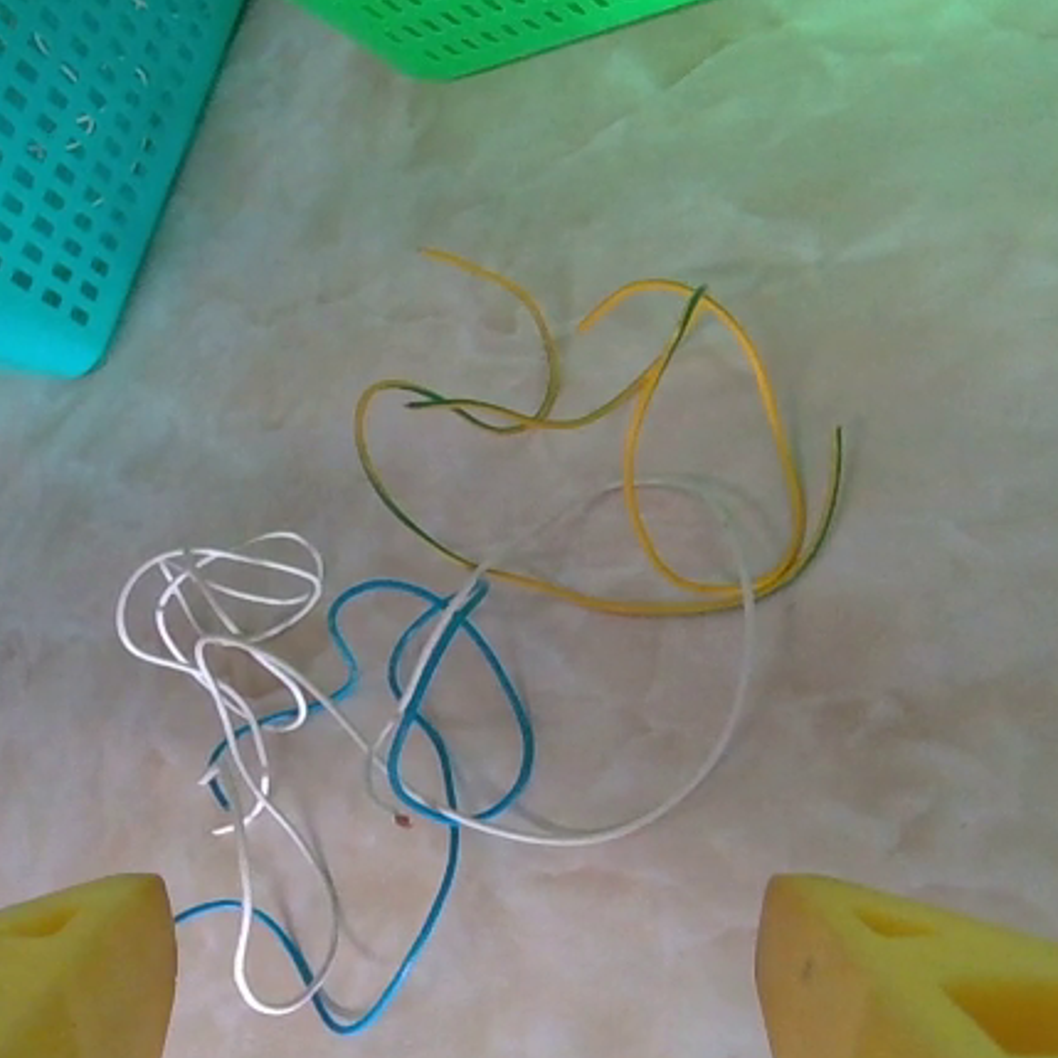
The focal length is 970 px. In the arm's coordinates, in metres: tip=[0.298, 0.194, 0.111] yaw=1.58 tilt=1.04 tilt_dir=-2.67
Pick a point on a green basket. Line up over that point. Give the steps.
Green basket: at (442, 16)
Spot straight below the gripper: (815, 955)
Error right in the image: about -0.050 m
Error up in the image: about 0.236 m
Image right, in the arm's axes = (cos(yaw), sin(yaw)) = (cos(1.58), sin(1.58)) = (-0.009, 1.000)
Image up, in the arm's axes = (-sin(yaw), cos(yaw)) = (-1.000, -0.009)
Move = error right * image right + error up * image up = -0.050 * (-0.009, 1.000) + 0.236 * (-1.000, -0.009) = (-0.236, -0.052) m
Target = tip + move = (0.298, 0.194) + (-0.236, -0.052) = (0.062, 0.142) m
Length of the move = sqrt((-0.236)^2 + (-0.052)^2) = 0.242 m
Lined up before moving (within 0.02 m)? 0.242 >= 0.02, so no
